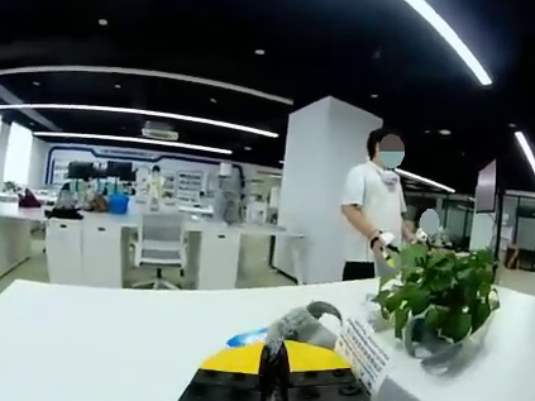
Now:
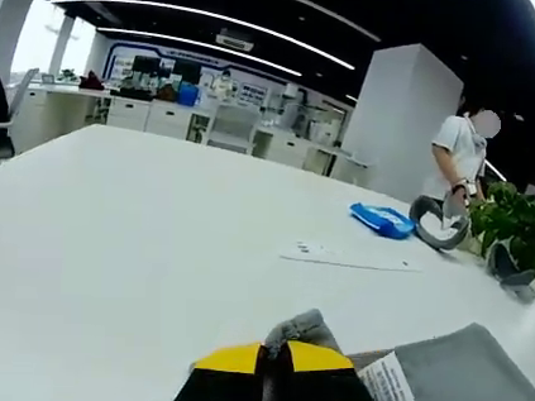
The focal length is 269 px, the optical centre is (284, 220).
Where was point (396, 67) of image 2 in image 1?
[312, 125]
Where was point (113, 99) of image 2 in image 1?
[47, 221]
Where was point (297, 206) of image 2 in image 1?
[171, 359]
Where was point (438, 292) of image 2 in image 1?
out of view
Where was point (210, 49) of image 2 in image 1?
[140, 143]
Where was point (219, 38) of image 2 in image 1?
[145, 132]
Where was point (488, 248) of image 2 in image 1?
[403, 328]
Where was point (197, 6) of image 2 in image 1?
[118, 104]
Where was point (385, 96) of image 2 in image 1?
[307, 159]
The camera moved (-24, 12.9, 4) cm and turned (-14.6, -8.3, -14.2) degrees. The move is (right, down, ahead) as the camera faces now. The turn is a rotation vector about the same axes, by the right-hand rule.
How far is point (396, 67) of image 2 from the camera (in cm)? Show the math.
Same point in image 1: (312, 125)
Lens distortion: too large to triangulate
Depth by eye: about 296.7 cm
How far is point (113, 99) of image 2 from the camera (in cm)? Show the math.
Same point in image 1: (47, 221)
Lens distortion: too large to triangulate
Depth by eye: about 187.9 cm
